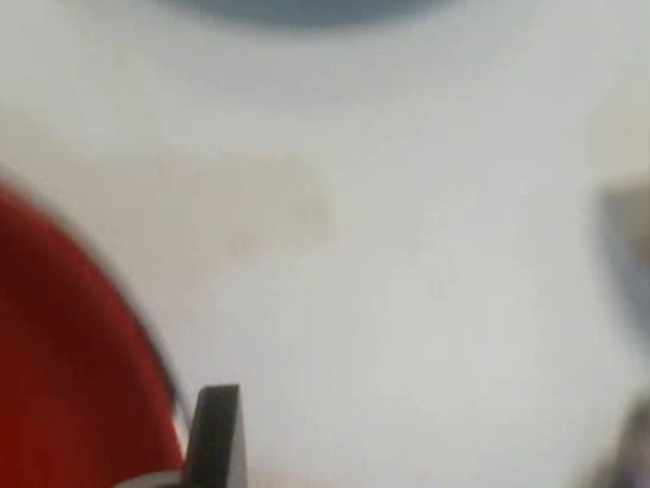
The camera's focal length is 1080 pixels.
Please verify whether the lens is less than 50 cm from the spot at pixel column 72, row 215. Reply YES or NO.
YES
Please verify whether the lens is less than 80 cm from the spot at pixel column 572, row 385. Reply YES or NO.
YES
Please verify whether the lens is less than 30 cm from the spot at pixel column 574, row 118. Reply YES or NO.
NO
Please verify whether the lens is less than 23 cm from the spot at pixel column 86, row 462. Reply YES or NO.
NO
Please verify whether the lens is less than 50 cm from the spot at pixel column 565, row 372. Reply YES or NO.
YES
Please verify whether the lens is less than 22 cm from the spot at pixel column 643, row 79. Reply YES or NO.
NO
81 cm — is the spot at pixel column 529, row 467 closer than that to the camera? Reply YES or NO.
YES
